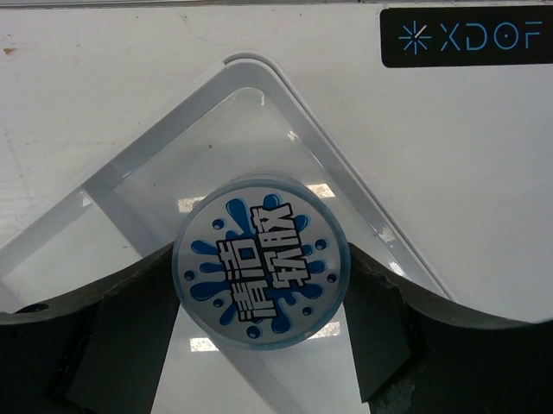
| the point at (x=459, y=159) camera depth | 8.0 in |
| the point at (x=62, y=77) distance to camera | 7.3 in |
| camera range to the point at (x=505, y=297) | 8.3 in |
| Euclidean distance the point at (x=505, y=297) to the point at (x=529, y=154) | 3.5 in |
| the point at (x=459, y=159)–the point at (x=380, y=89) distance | 2.5 in |
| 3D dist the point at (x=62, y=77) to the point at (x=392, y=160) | 7.6 in |
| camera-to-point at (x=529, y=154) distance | 8.2 in |
